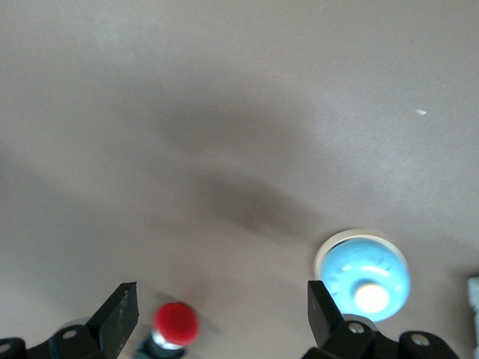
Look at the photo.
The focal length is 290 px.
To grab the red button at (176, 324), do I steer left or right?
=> left
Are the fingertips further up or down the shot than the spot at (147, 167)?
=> down
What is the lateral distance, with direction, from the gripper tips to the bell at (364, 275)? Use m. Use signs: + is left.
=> -0.090
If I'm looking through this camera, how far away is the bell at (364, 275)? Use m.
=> 0.185
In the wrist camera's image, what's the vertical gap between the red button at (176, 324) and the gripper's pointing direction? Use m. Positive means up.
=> -0.065
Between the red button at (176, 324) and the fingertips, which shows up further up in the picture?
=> the fingertips
